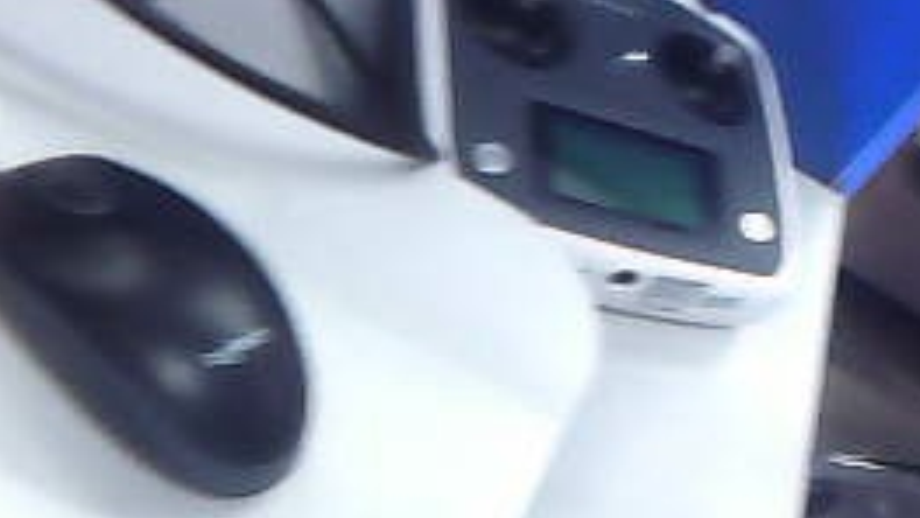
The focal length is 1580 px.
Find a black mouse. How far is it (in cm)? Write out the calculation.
Position in the image: (127, 288)
Endpoints: (7, 170), (292, 455)
Apparent span = √((292 - 7)² + (455 - 170)²) = 403 px
Actual span ≈ 10.5 cm
Depth = focal length × actual span / apparent span = 1580 × 10.5 / 403 = 41.2 cm
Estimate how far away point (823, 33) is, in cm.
68.7
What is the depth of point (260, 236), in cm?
48.0
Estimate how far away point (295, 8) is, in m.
0.621
